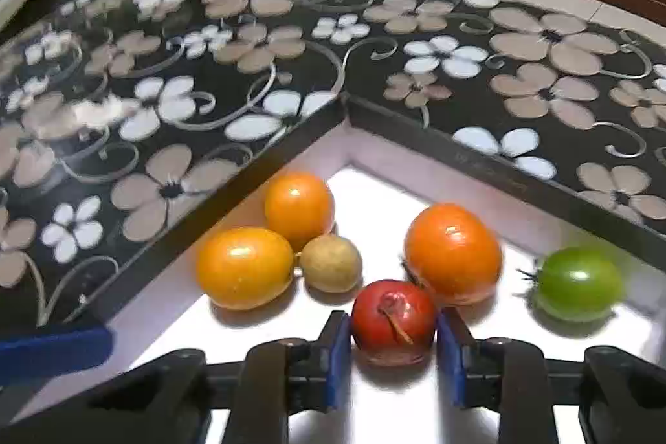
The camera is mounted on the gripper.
> After applying np.flipud to the image, which would appear higher, the large orange-red fruit located at (452, 252) or the red fruit located at (394, 332)?
the red fruit
> Turn the picture a quarter turn counterclockwise: would the small brown fruit located at (329, 262) be below or above the large orange-red fruit located at (452, 252)?
below
> If the camera swivels sideways, in which direction, right or left, is the large orange-red fruit located at (452, 252) lost before it is ever centred?
left
> Sorting the green fruit located at (577, 283) and the small brown fruit located at (329, 262) by pixel x in ascending order, which comes first, the small brown fruit located at (329, 262) or the green fruit located at (577, 283)?
the small brown fruit
> Which vertical edge of the picture, left or right, is furthest from the green fruit located at (577, 283)?
left
